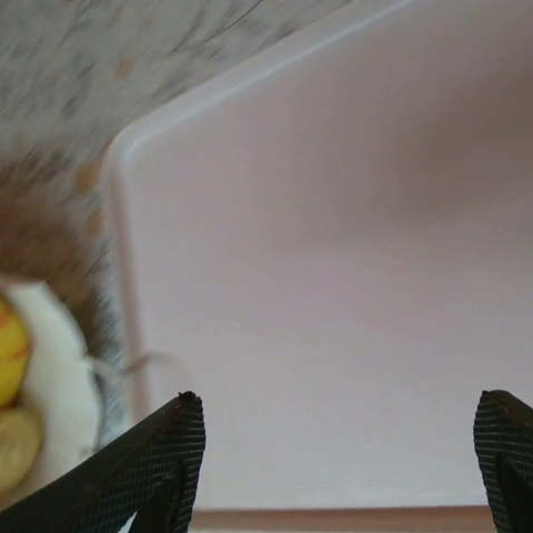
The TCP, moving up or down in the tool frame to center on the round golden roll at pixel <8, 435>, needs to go 7.6 inches down.
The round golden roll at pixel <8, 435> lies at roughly 13.1 inches from the camera.
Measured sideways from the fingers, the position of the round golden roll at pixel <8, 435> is 10.0 inches to the left.
